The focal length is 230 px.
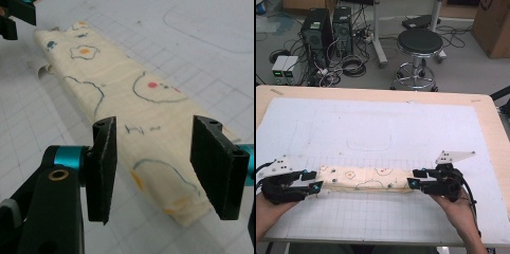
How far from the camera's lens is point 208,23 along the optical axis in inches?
10.00

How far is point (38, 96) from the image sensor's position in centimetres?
27.6

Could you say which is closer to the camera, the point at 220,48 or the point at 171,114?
the point at 171,114

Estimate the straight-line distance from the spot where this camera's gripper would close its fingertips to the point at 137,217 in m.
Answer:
0.066

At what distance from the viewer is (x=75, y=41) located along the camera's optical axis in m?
0.287

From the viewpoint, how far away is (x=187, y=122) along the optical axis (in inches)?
7.05

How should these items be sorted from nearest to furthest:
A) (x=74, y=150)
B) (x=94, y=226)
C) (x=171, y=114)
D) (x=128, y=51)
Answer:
(x=74, y=150) < (x=94, y=226) < (x=171, y=114) < (x=128, y=51)

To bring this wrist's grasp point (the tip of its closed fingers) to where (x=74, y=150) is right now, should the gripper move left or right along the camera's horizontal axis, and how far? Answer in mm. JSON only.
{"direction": "left", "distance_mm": 27}

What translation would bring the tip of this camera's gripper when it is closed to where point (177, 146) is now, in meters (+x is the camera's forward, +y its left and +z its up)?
(0.055, -0.026, -0.008)

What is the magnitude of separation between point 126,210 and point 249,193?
77 mm

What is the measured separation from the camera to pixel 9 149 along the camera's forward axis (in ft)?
0.776

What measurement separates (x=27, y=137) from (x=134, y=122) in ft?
0.392

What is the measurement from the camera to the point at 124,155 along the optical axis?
172 mm

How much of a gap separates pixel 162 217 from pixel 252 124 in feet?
0.303

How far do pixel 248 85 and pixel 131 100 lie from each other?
0.319ft

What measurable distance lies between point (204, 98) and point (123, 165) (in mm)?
88

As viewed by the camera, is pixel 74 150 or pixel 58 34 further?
pixel 58 34

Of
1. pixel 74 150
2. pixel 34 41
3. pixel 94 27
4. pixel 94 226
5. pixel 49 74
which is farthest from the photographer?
pixel 34 41

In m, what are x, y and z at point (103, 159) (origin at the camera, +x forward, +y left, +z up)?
(0.070, 0.007, -0.010)

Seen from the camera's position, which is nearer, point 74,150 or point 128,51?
point 74,150

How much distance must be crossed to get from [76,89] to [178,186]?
140mm

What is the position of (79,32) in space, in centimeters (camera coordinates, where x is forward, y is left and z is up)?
(30.7, 6.3, 12.6)

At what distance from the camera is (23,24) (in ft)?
1.456

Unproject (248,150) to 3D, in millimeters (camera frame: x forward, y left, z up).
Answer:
(78, -41, -8)

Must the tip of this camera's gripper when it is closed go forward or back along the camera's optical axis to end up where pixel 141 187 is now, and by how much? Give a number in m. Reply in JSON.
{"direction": "forward", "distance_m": 0.047}

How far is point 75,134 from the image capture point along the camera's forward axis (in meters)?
0.216

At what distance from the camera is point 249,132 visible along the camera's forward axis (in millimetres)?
161
